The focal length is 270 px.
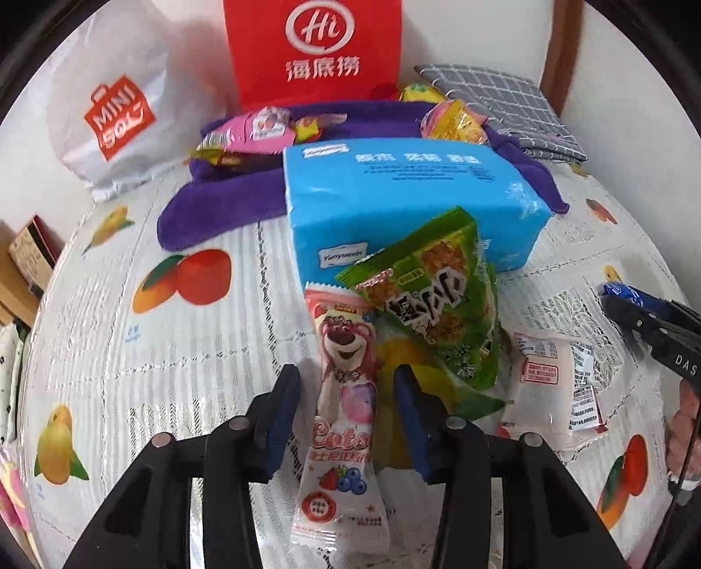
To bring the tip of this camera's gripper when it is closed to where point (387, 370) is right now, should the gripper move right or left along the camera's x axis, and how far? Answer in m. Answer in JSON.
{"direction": "right", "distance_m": 0.021}

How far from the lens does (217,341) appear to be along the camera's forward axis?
13.6cm

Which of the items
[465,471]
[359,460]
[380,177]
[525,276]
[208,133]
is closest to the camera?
[465,471]

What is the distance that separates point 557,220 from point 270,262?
0.275 metres

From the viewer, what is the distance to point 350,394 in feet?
0.347

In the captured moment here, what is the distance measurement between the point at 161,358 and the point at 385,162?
166mm

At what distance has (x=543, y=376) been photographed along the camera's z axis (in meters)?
0.099

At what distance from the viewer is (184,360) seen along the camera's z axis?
12.9cm

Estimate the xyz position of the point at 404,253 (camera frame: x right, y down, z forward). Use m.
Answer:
(0.024, -0.020, 0.105)

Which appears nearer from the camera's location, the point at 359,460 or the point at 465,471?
the point at 465,471

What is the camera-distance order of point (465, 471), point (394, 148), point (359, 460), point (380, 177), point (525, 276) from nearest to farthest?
point (465, 471) < point (359, 460) < point (380, 177) < point (394, 148) < point (525, 276)

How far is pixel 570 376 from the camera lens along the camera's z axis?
0.096 m

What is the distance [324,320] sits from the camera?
0.117 metres

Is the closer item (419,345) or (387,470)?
(387,470)

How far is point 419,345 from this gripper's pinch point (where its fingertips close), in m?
0.040

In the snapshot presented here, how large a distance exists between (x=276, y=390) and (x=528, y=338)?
125 mm

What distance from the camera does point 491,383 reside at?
0.381 ft

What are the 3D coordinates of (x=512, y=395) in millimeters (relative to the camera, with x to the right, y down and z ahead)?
(78, 43, 104)

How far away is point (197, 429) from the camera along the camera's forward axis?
108 millimetres

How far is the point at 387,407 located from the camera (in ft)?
0.378

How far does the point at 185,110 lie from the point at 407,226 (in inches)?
12.45

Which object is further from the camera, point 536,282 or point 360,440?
point 536,282

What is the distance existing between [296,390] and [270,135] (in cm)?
16.7

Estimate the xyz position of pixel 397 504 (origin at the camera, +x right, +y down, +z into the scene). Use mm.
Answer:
(22, 84, 88)

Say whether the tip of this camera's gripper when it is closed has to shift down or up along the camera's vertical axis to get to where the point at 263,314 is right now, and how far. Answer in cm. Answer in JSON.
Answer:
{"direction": "up", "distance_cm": 2.9}

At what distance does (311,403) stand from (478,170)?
154mm

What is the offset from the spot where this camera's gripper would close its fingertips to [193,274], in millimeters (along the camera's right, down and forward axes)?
(-102, -55, 32)
